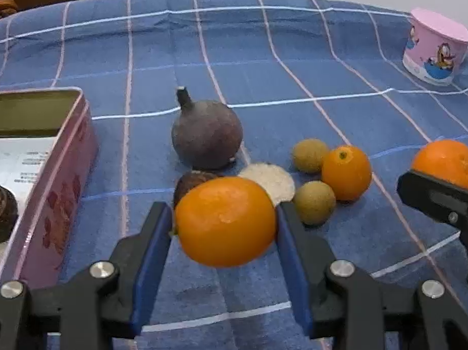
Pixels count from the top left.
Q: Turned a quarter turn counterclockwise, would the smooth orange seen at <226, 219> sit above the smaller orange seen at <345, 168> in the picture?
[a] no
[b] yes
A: [a]
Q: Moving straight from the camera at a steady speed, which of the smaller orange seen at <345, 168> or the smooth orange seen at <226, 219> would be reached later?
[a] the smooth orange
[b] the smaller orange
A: [b]
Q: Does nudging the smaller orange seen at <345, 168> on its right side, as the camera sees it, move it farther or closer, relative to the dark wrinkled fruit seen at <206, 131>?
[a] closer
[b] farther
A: [a]
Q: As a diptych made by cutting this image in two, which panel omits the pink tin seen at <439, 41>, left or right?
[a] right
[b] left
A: [b]
